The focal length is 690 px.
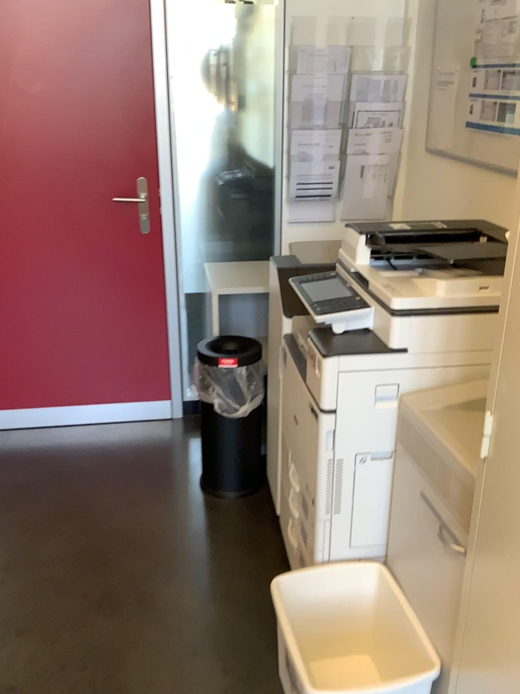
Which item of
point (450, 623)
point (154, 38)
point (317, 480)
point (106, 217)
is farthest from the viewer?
point (106, 217)

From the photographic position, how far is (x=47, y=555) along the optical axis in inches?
94.2

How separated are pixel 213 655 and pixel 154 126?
2064 millimetres

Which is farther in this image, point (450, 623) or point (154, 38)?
point (154, 38)

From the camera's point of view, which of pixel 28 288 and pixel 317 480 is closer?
pixel 317 480

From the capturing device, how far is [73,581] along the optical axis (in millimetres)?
2268

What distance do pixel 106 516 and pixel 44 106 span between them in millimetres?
1645

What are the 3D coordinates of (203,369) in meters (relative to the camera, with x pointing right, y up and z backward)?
(-0.22, -0.09, -2.69)

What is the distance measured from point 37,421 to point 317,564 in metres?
1.84

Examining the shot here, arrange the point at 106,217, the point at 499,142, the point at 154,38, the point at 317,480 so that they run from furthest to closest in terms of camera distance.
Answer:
the point at 106,217
the point at 154,38
the point at 499,142
the point at 317,480

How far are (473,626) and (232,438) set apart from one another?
1.42 m

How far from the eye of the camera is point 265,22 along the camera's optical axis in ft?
9.45

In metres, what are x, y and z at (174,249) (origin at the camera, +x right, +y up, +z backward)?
(-0.39, 0.44, -3.16)

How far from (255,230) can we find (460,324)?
5.52ft

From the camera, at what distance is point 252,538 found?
2.49m

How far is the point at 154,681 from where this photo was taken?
188cm

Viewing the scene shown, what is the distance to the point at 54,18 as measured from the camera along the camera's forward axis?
8.92ft

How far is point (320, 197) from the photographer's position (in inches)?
121

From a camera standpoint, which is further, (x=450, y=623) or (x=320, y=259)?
(x=320, y=259)

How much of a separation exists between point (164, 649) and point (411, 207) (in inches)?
78.4

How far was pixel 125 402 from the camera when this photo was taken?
3.36 m

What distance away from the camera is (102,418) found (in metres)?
3.34

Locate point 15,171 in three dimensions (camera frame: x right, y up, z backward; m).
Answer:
(-1.01, 0.73, -2.90)
